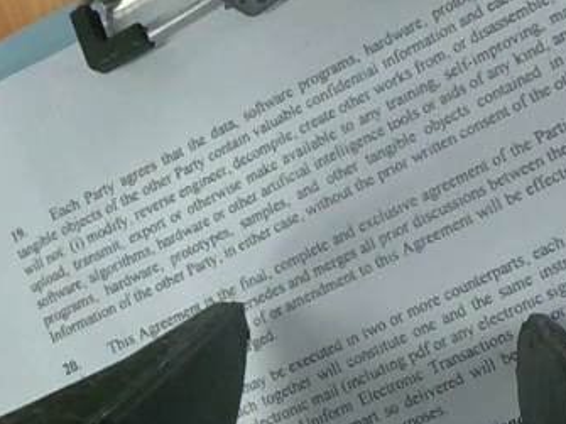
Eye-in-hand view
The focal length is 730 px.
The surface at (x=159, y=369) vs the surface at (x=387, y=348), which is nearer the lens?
the surface at (x=159, y=369)
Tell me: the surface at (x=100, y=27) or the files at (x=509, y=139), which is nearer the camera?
the files at (x=509, y=139)
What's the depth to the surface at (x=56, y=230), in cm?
19.0 cm
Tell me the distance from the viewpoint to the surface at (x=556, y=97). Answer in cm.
14.5 cm
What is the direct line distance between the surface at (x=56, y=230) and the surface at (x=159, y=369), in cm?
9.0 cm
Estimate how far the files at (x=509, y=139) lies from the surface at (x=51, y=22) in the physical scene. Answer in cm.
11.9 cm
